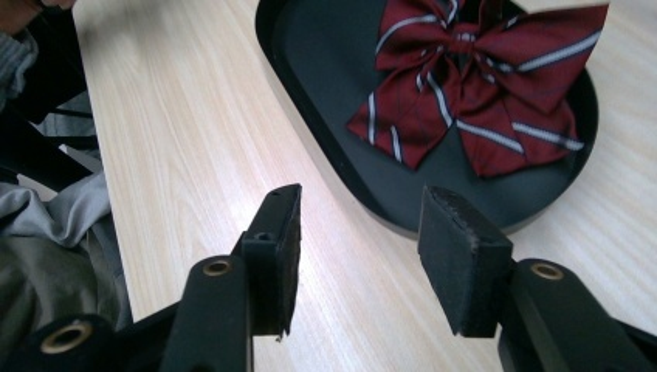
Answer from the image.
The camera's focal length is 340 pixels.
Query: Report the depth value at pixel x=216, y=225. Use millimeters.
Result: 263
Query: I'd like to know the distance between pixel x=588, y=248 and pixel x=490, y=134. Use millimeters.
Result: 83
Query: Farther one, pixel x=490, y=134 or pixel x=126, y=205?
Result: pixel x=126, y=205
